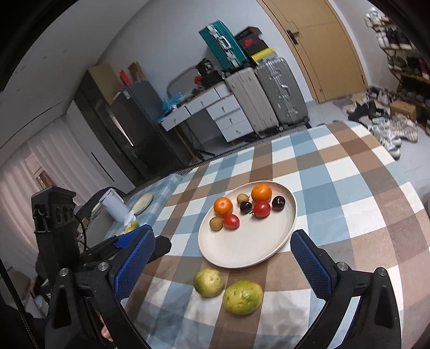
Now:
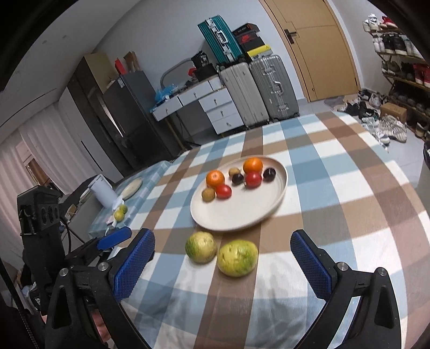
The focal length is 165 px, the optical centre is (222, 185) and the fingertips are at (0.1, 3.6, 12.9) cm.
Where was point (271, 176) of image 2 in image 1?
[280, 206]
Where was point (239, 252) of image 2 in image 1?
[243, 296]
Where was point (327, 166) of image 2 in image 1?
[339, 192]
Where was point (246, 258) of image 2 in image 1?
[250, 302]
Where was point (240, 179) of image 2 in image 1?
[248, 207]
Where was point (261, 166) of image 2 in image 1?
[270, 194]
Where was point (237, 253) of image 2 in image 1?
[241, 297]
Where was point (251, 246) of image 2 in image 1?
[256, 289]
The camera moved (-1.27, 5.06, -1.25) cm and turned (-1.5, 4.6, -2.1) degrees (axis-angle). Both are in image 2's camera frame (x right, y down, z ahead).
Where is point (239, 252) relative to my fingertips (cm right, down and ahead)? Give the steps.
In image 1: (243, 296)
Lens distortion: too large to triangulate
Depth ≈ 18.2 cm
Right of the camera ≈ 2.0 cm
Down from the camera ≈ 7.9 cm
Offset = (right, down, depth) - fingertips = (2.0, 7.9, 18.2) - (0.1, 3.6, 12.9) = (1.9, 4.3, 5.3) cm
Between the fingers? no
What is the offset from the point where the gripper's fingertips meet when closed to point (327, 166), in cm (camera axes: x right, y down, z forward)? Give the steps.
In image 1: (339, 192)
Lens distortion: too large to triangulate
Depth ≈ 27.4 cm
Right of the camera ≈ 20.4 cm
Down from the camera ≈ -3.6 cm
Offset = (right, down, depth) - fingertips = (20.4, -3.6, 27.4) - (0.1, 3.6, 12.9) = (20.3, -7.2, 14.5) cm
Between the fingers? no
